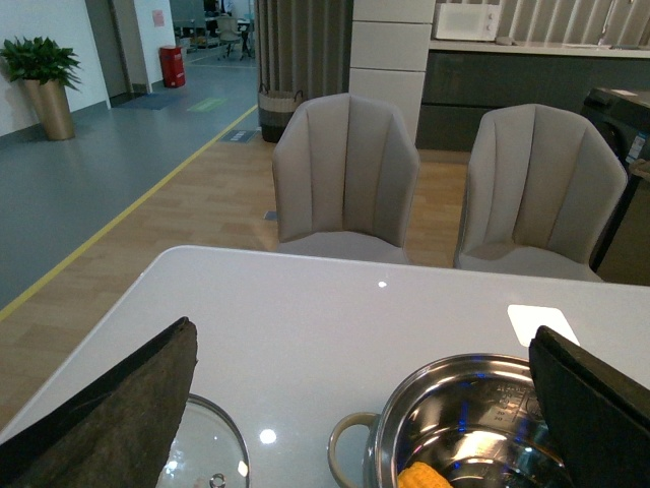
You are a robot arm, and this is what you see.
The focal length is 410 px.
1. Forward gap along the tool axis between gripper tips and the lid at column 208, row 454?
0.199 metres
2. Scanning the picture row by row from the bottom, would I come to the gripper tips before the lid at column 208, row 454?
no
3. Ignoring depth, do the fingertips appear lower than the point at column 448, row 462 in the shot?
no
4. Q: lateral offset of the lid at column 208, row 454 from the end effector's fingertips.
0.138 metres to the left
